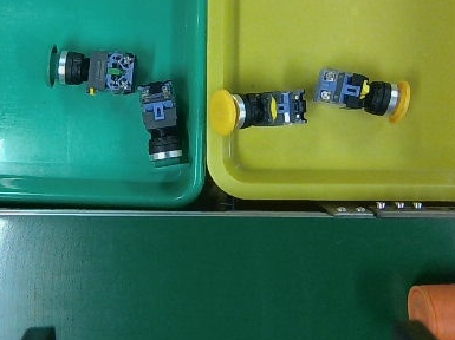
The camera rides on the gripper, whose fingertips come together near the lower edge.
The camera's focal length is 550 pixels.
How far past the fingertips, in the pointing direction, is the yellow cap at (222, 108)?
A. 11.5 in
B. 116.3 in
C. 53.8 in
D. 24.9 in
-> A.
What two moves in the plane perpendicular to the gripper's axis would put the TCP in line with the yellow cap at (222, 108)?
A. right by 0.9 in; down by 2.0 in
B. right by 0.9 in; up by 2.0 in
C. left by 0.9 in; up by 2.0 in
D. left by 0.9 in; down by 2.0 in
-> B.
